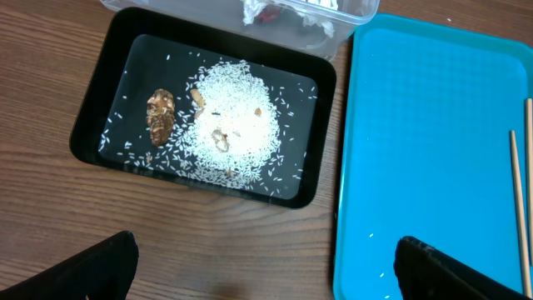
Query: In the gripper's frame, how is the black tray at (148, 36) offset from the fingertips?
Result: 15.2 cm left, 5.3 cm up, 30.1 cm forward
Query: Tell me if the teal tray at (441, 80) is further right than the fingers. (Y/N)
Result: Y
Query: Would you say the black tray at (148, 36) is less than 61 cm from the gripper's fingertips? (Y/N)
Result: Y
